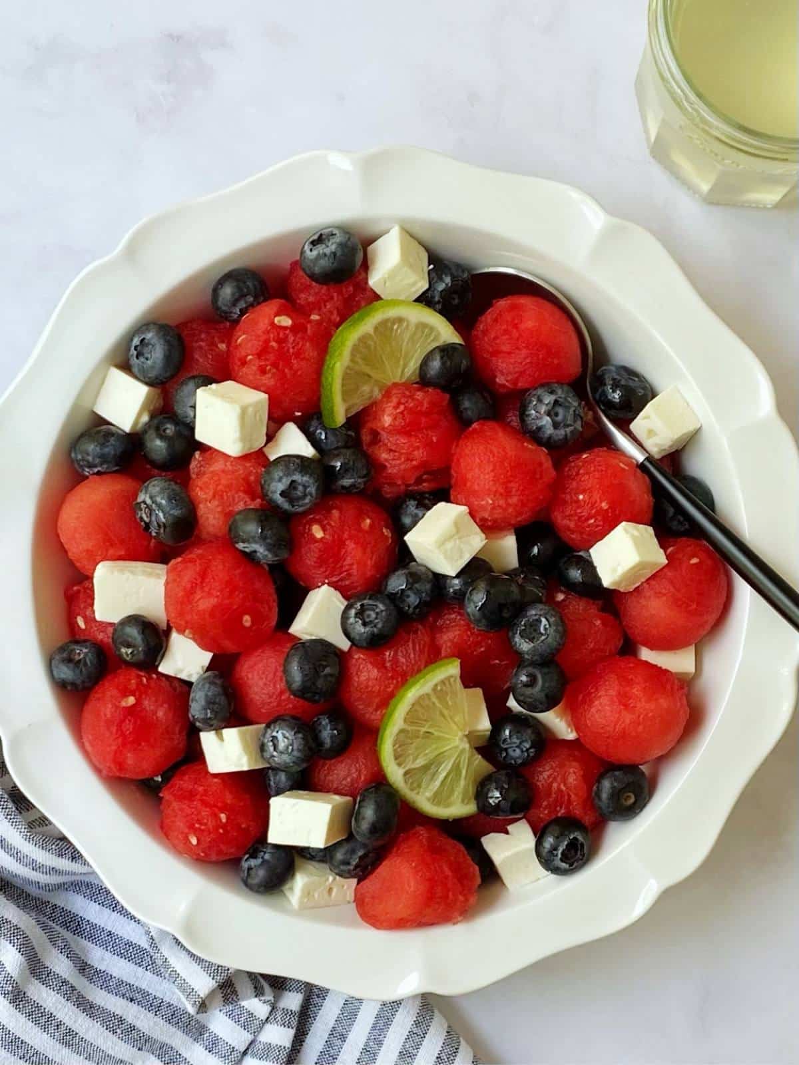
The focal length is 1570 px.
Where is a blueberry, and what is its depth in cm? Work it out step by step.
Position in the image: (312, 670)
Endpoints: (310, 640), (314, 702)
Size in the image = √((314 − 310)² + (702 − 640)²) = 62 px
Actual size ≈ 1.7 cm
Depth = focal length × actual size / size in the image = 1570 × 1.7 / 62 = 43.0 cm
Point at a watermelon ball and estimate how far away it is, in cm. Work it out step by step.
Position in the image: (419, 883)
Endpoints: (357, 910), (471, 860)
Size in the image = √((471 − 357)² + (910 − 860)²) = 124 px
Actual size ≈ 3.3 cm
Depth = focal length × actual size / size in the image = 1570 × 3.3 / 124 = 41.8 cm
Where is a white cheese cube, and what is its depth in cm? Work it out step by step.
Position in the image: (309, 818)
Endpoints: (269, 821), (351, 815)
Size in the image = √((351 − 269)² + (821 − 815)²) = 82 px
Actual size ≈ 2.2 cm
Depth = focal length × actual size / size in the image = 1570 × 2.2 / 82 = 42.1 cm
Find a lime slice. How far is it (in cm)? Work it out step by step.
Position in the image: (431, 743)
Endpoints: (424, 669), (439, 816)
Size in the image = √((439 − 424)² + (816 − 669)²) = 148 px
Actual size ≈ 4.0 cm
Depth = focal length × actual size / size in the image = 1570 × 4.0 / 148 = 42.4 cm
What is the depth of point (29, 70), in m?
0.491
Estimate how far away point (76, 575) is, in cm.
45.1
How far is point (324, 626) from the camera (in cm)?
43.0
